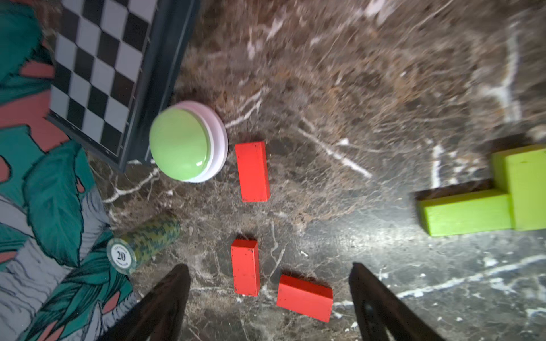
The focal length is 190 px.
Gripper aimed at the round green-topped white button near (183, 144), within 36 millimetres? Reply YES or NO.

NO

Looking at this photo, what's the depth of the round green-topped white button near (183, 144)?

196 millimetres

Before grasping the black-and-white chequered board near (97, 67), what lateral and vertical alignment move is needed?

Left: 181 millimetres; up: 84 millimetres

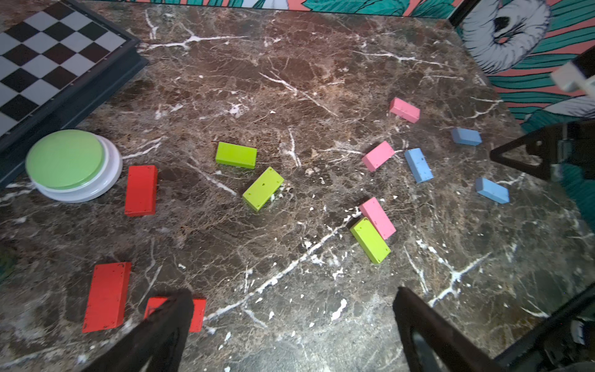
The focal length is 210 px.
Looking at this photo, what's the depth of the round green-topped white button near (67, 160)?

242 millimetres

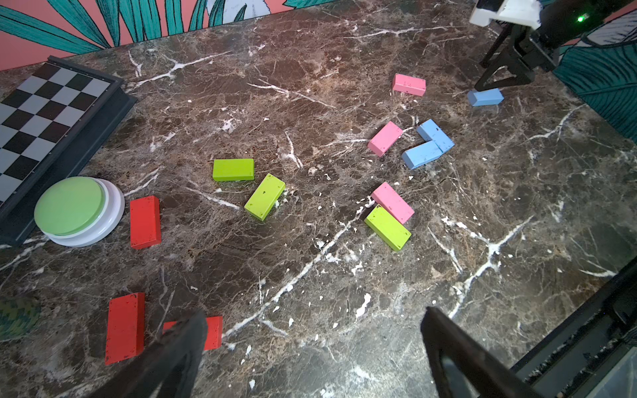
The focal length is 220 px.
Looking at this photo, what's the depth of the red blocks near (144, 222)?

289 millimetres

